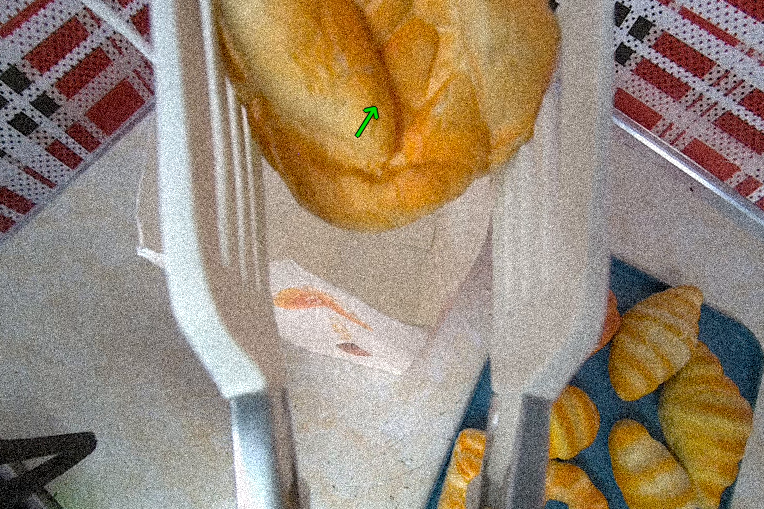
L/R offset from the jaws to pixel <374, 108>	Left by 0.003m
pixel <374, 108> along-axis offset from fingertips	0.020m
